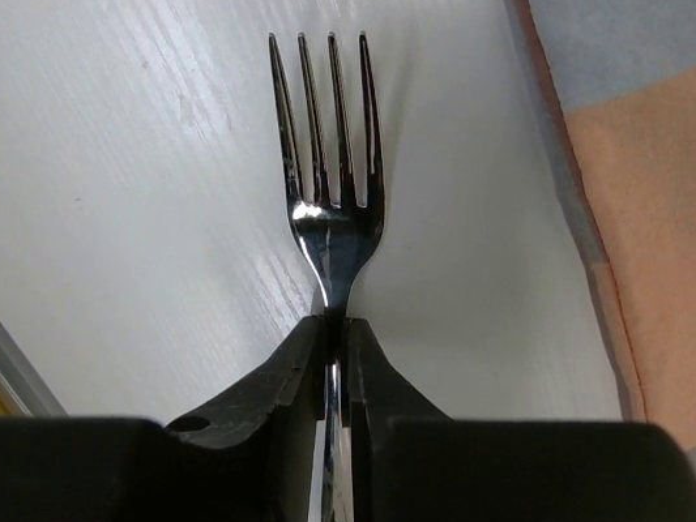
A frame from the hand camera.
The distance from the camera to the spot at pixel <22, 349> is 17 cm.
The spot at pixel <391, 7> appears at a camera distance of 12 cm.
The distance from the spot at pixel <22, 349> to the spot at pixel <529, 195> is 17 cm.
The range from the camera to the spot at pixel <257, 349> is 16 cm.
The distance of the spot at pixel <48, 273> from the spot at pixel <391, 7> is about 13 cm.
From the viewpoint of this photo, the spot at pixel <48, 273> is 16 cm away.
The depth of the spot at pixel <163, 176> is 14 cm.
